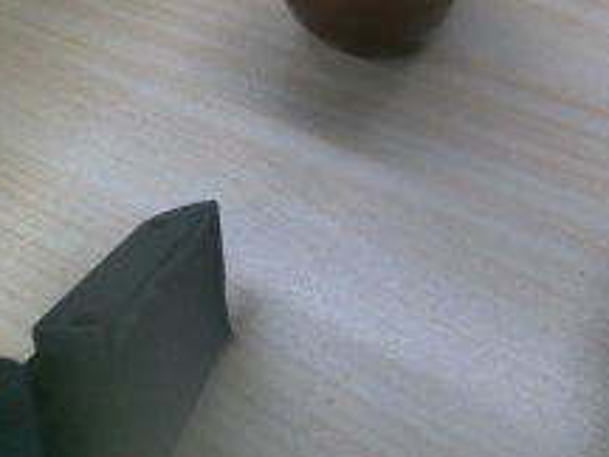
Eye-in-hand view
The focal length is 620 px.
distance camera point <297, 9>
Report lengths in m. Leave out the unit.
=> 0.120
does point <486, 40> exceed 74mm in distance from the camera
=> yes
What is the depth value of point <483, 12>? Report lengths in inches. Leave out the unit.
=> 5.3
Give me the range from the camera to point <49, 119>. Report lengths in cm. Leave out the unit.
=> 13.5
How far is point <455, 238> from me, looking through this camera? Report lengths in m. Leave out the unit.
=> 0.111
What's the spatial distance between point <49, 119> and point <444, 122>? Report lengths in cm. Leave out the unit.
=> 8.2
